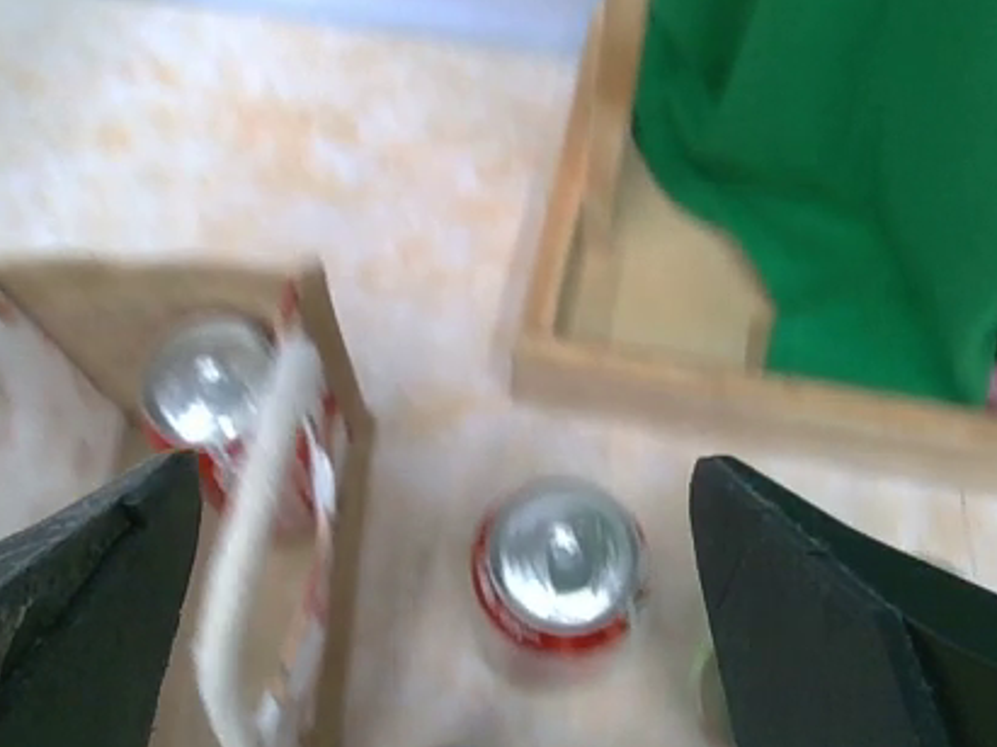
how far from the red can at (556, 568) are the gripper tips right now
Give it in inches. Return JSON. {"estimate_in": 7.4}
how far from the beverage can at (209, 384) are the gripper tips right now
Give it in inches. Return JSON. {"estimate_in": 9.2}
